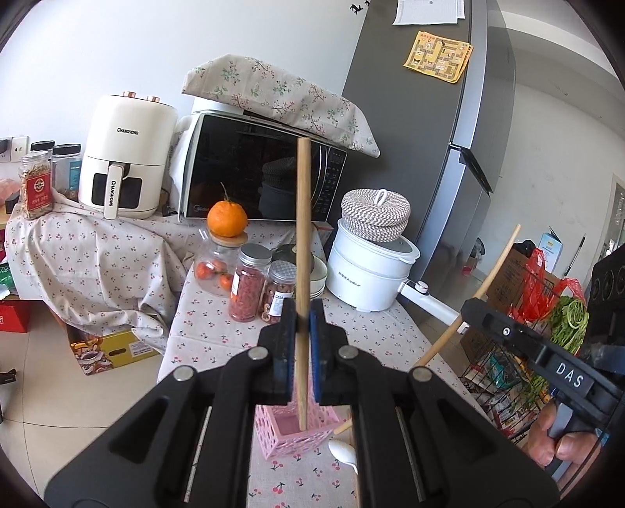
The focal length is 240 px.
Euclidean distance the upright wooden chopstick @ x=302, y=242 to the spot at x=493, y=297 (m): 1.30
depth to the spot at x=388, y=232 (m): 0.51
lens-to-upright wooden chopstick @ x=302, y=242 distance (m): 0.11
distant one of the spot at x=209, y=137, the spot at x=324, y=410: spot at x=209, y=137
lens-to-cherry-print tablecloth @ x=219, y=324 distance (m): 0.42
